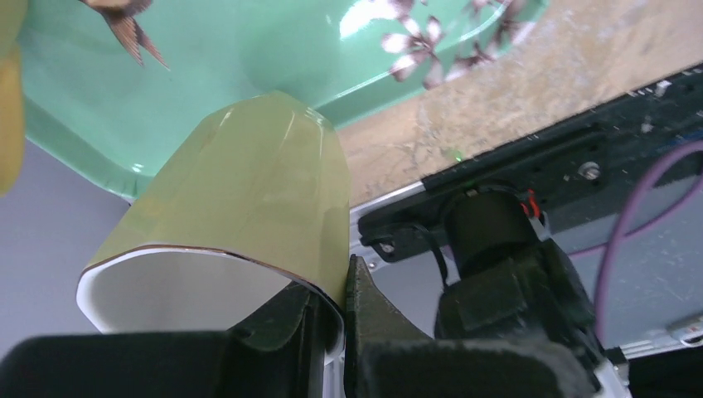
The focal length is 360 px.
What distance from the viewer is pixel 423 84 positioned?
206 millimetres

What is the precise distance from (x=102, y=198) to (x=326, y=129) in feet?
0.76

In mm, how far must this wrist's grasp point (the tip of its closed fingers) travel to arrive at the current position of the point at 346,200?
25

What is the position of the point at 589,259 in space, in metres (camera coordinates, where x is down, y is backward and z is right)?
(0.060, -0.369, 0.243)

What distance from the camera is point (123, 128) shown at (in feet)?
0.76

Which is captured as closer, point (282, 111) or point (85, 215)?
point (282, 111)

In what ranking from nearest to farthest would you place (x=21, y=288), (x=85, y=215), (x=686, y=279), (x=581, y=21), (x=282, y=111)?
(x=282, y=111), (x=581, y=21), (x=21, y=288), (x=85, y=215), (x=686, y=279)

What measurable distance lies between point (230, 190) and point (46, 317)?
0.24m

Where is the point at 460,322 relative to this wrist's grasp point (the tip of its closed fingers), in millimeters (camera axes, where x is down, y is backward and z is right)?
(47, -60, 69)

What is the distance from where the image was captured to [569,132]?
0.836 feet

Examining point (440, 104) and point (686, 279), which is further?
point (686, 279)

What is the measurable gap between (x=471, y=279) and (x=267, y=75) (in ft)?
0.59

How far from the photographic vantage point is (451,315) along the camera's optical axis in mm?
215

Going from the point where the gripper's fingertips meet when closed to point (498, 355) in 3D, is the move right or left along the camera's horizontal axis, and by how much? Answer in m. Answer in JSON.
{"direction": "right", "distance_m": 0.021}

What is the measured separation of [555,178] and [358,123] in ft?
0.53

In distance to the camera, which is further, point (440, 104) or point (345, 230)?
point (440, 104)

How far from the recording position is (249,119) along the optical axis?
13.9 cm

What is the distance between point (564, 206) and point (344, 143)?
19.7 cm

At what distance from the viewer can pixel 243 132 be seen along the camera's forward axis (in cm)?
13.3

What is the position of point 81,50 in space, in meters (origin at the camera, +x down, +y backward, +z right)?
(-0.084, -0.194, -0.152)

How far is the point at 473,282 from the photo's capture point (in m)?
0.22

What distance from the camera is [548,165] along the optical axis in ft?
0.88

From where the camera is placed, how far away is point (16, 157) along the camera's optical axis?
0.581 ft

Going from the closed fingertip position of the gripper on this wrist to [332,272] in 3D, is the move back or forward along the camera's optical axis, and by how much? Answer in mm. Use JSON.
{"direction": "back", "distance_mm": 38}

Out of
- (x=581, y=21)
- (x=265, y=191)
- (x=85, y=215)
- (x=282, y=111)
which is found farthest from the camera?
(x=85, y=215)

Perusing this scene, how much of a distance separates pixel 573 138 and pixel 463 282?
0.446ft

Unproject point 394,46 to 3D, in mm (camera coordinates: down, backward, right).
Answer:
(-89, -204, 21)
